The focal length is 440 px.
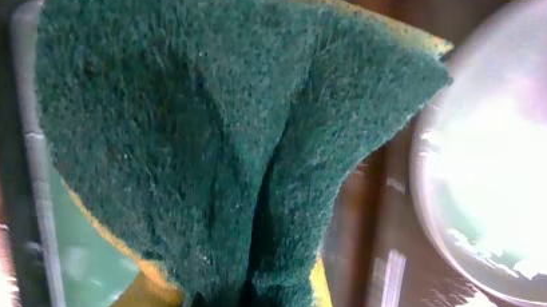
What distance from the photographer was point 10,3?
0.21 m

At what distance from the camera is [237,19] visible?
76 mm

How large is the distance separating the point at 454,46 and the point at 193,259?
0.708 ft

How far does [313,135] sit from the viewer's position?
3.25 inches

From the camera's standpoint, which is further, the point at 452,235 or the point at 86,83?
the point at 452,235

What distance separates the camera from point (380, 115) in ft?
0.27

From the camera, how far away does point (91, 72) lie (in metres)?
0.07

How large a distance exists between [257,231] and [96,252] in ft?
0.72

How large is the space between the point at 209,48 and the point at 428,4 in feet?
0.67

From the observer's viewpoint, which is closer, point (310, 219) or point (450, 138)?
point (310, 219)

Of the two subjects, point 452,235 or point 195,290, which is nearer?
point 195,290

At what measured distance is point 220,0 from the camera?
76mm

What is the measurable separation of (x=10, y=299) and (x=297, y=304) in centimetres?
28.0

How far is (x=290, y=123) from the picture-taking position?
82mm

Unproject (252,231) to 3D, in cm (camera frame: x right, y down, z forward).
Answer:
(-0.5, 1.6, 8.8)

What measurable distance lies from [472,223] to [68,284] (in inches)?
10.08

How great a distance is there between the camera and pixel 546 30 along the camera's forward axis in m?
0.23

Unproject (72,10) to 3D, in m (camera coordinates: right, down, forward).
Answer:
(-0.033, -0.024, 0.070)

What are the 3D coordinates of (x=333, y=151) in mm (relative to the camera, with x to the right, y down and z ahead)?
(11, 0, 84)

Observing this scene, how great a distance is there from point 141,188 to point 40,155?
0.674ft

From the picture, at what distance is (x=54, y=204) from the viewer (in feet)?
0.86
